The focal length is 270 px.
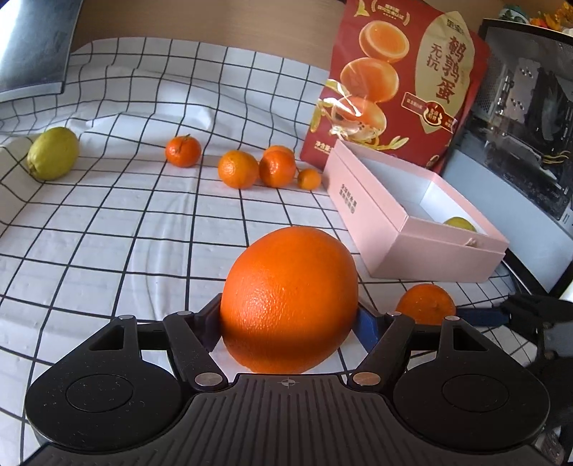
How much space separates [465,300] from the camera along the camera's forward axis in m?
0.24

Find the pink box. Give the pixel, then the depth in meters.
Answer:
(412, 229), 0.205 meters

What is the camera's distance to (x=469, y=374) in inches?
2.06

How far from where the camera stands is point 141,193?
23.9cm

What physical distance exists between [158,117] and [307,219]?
0.814 feet

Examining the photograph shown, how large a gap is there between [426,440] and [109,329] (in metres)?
0.10

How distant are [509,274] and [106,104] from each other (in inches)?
25.67

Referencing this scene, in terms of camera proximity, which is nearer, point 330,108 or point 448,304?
point 448,304

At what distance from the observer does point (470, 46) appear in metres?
0.28

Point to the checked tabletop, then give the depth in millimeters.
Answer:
(107, 229), 185 millimeters

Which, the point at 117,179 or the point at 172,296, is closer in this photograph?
the point at 172,296

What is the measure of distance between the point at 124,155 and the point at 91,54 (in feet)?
0.71

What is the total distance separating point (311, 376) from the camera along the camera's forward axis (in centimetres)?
6.1

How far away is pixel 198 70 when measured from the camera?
1.158 ft

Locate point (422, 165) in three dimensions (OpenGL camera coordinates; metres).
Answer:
(0.224, 0.117, -0.393)

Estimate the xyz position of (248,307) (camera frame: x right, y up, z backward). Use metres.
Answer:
(-0.015, -0.028, -0.102)

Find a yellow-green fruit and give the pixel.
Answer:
(460, 224)

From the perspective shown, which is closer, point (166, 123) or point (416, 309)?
point (416, 309)

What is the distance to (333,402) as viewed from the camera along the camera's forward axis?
0.168 ft

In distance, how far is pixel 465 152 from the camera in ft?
1.34
